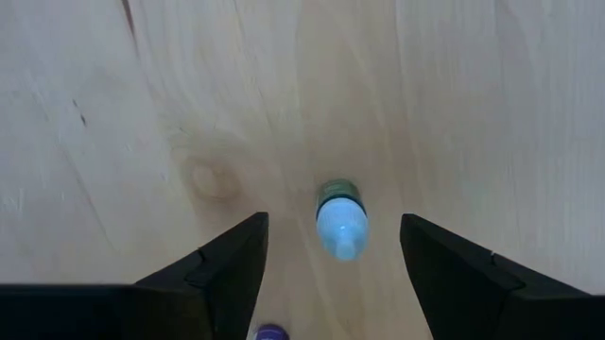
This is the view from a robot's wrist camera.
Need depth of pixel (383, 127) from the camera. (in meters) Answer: Looks like 0.126 meters.
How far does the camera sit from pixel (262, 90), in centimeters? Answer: Looks like 12.5 centimeters.
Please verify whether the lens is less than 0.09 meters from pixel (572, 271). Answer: nope
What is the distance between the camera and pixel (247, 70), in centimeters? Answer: Somewhere near 12.4 centimeters.
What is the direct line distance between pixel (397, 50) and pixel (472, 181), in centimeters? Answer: Somewhere around 6.3 centimeters.
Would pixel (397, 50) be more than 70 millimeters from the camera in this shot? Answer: yep
